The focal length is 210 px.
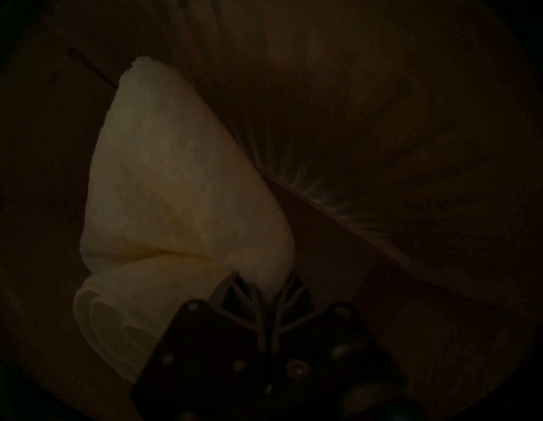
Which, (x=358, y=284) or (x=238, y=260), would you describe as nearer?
(x=238, y=260)

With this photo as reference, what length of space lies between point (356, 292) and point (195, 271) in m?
0.301

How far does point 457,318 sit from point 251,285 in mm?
186

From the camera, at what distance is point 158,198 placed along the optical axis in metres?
0.102

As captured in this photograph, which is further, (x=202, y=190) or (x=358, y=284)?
(x=358, y=284)

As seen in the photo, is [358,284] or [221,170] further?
[358,284]

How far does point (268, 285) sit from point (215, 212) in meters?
0.042

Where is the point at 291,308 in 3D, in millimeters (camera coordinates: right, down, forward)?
(9, 39, 79)

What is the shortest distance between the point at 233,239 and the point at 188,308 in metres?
0.037

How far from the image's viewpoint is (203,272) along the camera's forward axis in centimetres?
10.6

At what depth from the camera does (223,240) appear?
0.326ft

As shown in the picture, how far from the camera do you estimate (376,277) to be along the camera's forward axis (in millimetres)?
305

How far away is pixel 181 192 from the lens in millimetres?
96

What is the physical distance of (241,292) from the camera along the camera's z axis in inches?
3.38

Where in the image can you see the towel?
[176, 191]

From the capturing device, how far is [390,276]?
275mm

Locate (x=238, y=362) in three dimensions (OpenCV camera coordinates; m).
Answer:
(-0.008, 0.042, 0.052)

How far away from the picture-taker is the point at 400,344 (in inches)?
7.02
